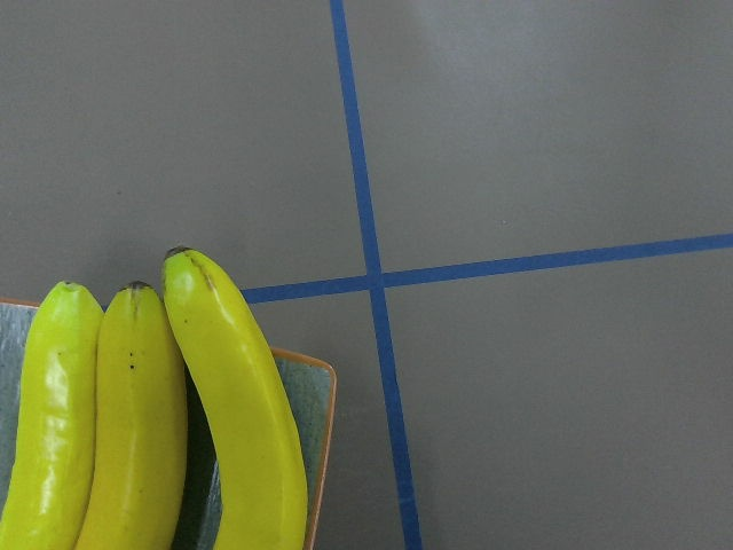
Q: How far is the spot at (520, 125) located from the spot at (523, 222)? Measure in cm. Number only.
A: 7.7
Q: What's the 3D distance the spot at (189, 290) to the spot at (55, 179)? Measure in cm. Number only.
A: 18.2
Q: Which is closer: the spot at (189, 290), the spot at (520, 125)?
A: spot at (189, 290)
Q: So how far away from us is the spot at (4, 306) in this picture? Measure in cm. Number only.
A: 27.8
